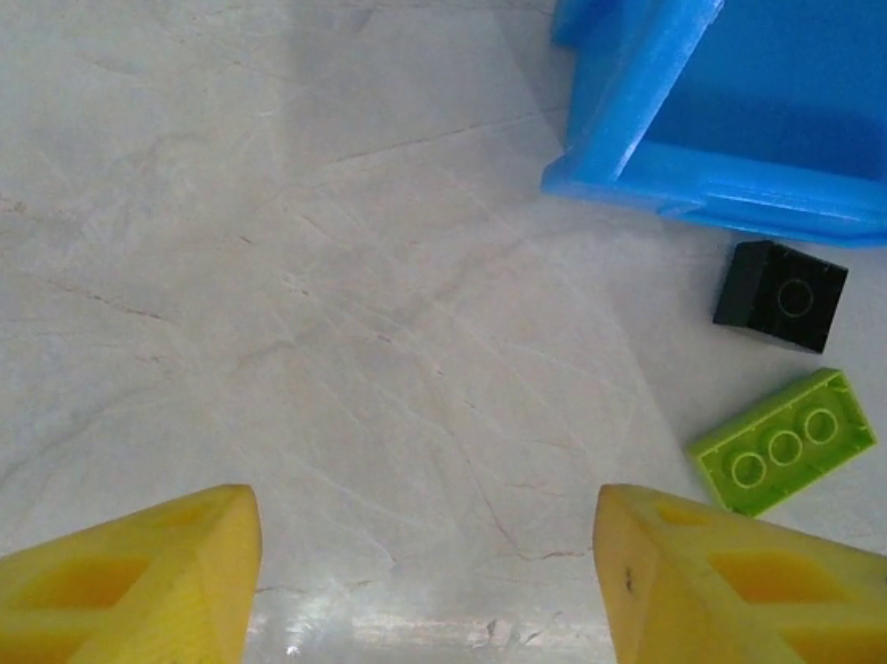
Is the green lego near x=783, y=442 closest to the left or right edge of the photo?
right
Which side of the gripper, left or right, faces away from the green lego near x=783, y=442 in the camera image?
left
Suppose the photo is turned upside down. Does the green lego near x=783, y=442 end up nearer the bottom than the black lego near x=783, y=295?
no
